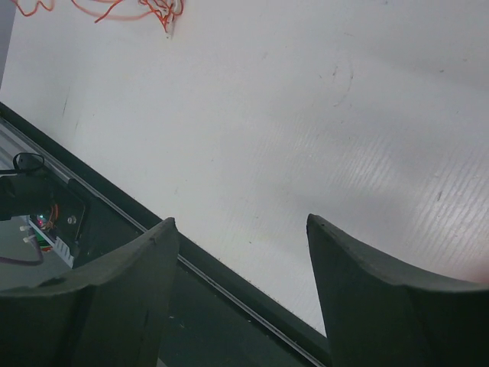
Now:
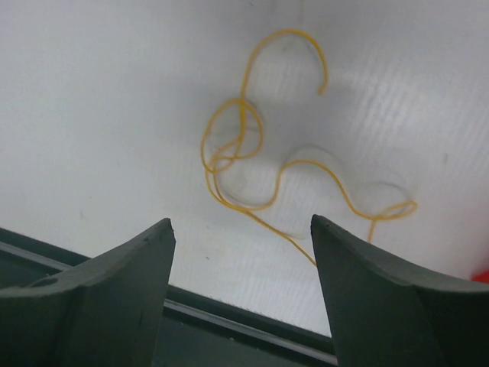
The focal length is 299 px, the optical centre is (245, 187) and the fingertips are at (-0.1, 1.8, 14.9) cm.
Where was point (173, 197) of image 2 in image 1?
[239, 191]
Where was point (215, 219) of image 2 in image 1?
[264, 212]
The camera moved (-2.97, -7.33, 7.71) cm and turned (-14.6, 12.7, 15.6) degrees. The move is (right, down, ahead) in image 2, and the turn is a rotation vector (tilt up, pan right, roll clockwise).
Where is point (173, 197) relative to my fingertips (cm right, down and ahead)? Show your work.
Match in image 1: (239, 191)
Lens distortion: small
With the camera's turn undone = (239, 191) rotated by (14.6, -12.7, -15.6) degrees = (161, 124)
Shift in y = 124 − 197 = -73 px
Pixels from centre = 124 − 187 = -63 px
Depth = (focal length × move down − pixels from centre × move ahead) ÷ shift = (299 × (-7.33) − (-63) × 7.71) ÷ (-73) = (-2191.67 − (-485.73)) ÷ (-73) = -1705.94 ÷ (-73) = 23.4 cm
Right of the camera = (x − centre x) × depth ÷ focal length = (173 − 245) × 23.4 ÷ 299 = -5.6 cm
Down from the camera = (y − centre y) × depth ÷ focal length = (197 − 187) × 23.4 ÷ 299 = 0.8 cm
From the fingertips = (right, down, depth) − fingertips = (-5.6, 0.8, 23.4) − (-0.1, 1.8, 14.9) = (-5.5, -1.0, 8.5) cm
Would the fingertips close on that exact spot? no
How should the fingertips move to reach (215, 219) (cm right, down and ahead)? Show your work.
Match in image 1: (264, 212)
Lens distortion: small
With the camera's turn undone = (264, 212) rotated by (14.6, -12.7, -15.6) degrees = (193, 139)
Shift in y = 139 − 219 = -80 px
Pixels from centre = 139 − 187 = -48 px
Depth = (focal length × move down − pixels from centre × move ahead) ÷ shift = (299 × (-7.33) − (-48) × 7.71) ÷ (-80) = (-2191.67 − (-370.08)) ÷ (-80) = -1821.59 ÷ (-80) = 22.8 cm
Right of the camera = (x − centre x) × depth ÷ focal length = (215 − 245) × 22.8 ÷ 299 = -2.3 cm
Down from the camera = (y − centre y) × depth ÷ focal length = (219 − 187) × 22.8 ÷ 299 = 2.4 cm
From the fingertips = (right, down, depth) − fingertips = (-2.3, 2.4, 22.8) − (-0.1, 1.8, 14.9) = (-2.2, 0.6, 7.9) cm
Would the fingertips close on that exact spot? no
